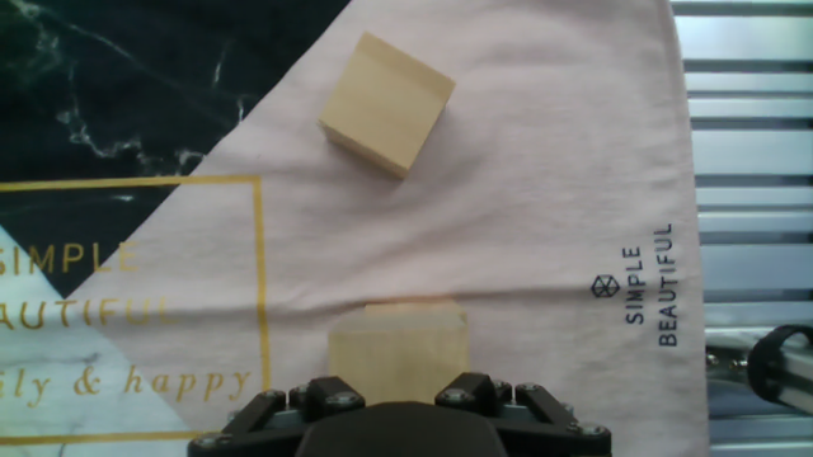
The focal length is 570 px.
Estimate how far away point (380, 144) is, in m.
0.326
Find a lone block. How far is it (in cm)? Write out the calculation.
Location: (386, 103)
Edge pixels: (340, 81), (430, 130)
Size in pixels = sqrt((430 - 340)^2 + (130 - 81)^2) = 102 px
Actual size ≈ 5.8 cm
Depth = focal length * actual size / size in pixels = 570 * 5.8 / 102 = 32.4 cm
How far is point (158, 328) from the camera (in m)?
0.375
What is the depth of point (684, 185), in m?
0.386
